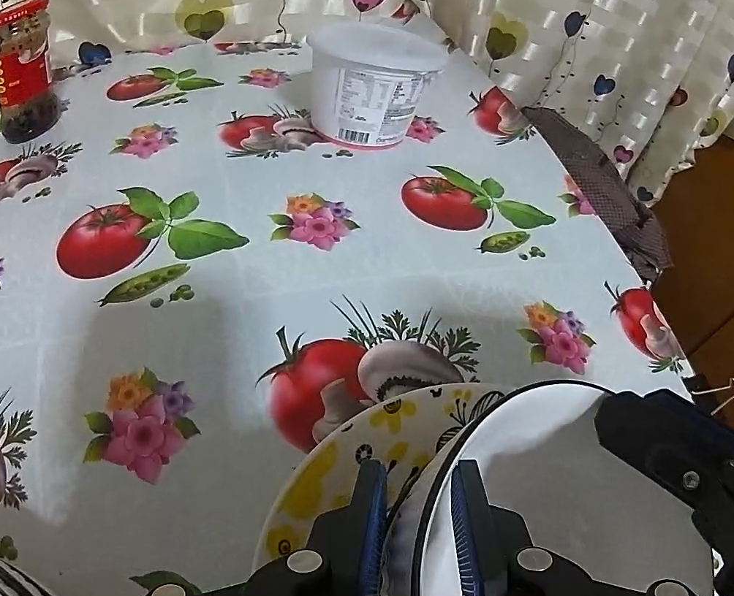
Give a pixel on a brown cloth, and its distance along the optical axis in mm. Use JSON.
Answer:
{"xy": [610, 185], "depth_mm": 630}

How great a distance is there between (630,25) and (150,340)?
838mm

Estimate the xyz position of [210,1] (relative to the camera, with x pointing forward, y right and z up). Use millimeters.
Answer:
(431, -195, 360)

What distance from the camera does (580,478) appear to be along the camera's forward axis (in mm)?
137

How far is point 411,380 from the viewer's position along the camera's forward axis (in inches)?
8.99

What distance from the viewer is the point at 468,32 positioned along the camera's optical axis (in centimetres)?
50.0

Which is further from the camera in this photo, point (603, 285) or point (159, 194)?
point (603, 285)

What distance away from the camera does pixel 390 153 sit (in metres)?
0.371

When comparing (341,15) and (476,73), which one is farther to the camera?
(341,15)

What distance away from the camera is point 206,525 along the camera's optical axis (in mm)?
164

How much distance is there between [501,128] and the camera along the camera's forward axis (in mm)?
409

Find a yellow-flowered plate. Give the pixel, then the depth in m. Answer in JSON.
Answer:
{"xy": [303, 506], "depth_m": 0.136}

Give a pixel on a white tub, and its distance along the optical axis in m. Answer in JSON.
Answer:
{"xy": [372, 82], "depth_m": 0.314}

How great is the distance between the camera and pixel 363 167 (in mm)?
348

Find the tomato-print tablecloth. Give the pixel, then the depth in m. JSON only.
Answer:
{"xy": [244, 280], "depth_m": 0.252}

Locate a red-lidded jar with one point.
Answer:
(21, 68)

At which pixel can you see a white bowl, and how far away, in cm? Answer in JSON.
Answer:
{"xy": [566, 528], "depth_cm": 13.5}

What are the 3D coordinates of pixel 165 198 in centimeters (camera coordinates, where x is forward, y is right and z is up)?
(28.7, -14.0, 7.2)

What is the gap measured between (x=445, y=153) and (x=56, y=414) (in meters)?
0.357

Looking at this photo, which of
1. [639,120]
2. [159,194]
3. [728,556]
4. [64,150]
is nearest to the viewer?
[728,556]

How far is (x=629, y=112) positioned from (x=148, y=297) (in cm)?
85.9

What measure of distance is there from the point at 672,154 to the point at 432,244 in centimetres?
72.2

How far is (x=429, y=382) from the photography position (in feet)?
0.753
